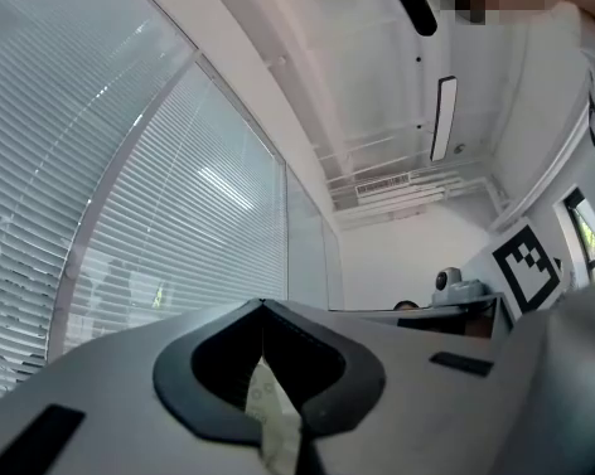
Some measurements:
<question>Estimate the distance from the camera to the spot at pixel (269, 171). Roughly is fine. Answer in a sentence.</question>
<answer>I'd say 1.3m.</answer>
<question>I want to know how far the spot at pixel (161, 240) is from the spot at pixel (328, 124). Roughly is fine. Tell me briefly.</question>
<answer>roughly 2.6m</answer>
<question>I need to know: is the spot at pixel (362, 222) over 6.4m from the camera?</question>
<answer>No</answer>
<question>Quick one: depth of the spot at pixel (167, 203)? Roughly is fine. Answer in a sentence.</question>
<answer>That's 0.5m.</answer>
